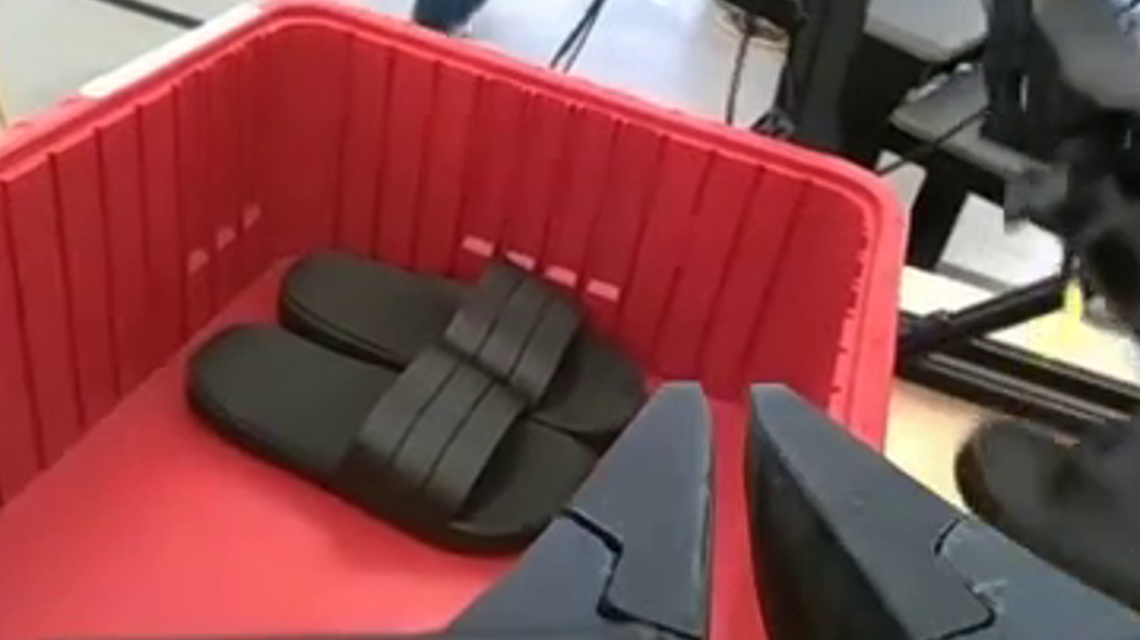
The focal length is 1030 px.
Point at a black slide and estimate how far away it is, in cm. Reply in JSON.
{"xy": [416, 438], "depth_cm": 58.7}
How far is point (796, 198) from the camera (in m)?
0.656
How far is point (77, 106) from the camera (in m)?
0.519
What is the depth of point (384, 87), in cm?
69.4
